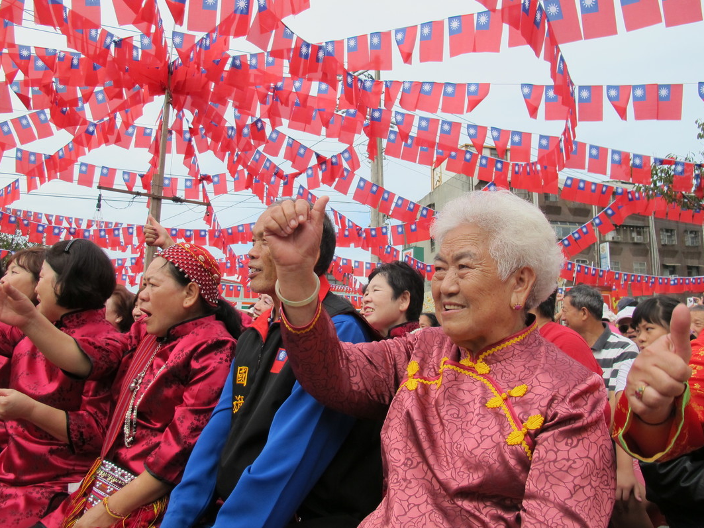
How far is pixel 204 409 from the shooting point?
2.42 meters

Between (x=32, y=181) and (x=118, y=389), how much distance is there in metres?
6.83

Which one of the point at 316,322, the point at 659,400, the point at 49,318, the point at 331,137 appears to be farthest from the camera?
the point at 331,137

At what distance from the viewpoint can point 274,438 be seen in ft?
6.31

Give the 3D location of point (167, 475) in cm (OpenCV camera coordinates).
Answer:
(-79, 91, 230)

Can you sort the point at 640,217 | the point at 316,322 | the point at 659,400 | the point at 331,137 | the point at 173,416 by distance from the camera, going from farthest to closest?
the point at 640,217
the point at 331,137
the point at 173,416
the point at 316,322
the point at 659,400

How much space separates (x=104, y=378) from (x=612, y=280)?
56.0 ft

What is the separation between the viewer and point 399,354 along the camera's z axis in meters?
2.08

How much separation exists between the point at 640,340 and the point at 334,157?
4.85 meters

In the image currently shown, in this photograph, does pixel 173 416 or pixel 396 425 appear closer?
pixel 396 425

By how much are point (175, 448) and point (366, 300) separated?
1.84 metres

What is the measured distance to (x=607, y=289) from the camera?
21.6 m

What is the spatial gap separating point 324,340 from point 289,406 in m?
0.38

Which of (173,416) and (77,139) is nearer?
(173,416)

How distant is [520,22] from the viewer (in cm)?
443

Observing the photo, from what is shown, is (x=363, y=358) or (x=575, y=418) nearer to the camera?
(x=575, y=418)

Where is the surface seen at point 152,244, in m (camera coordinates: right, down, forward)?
(-1.19, -0.12, 3.21)

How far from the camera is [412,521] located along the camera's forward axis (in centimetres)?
159

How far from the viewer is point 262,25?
194 inches

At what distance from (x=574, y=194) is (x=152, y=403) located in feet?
24.6

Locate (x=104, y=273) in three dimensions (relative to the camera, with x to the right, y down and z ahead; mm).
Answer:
(-1402, 52, 3022)

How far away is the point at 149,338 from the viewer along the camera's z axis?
285cm

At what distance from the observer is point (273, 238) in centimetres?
171
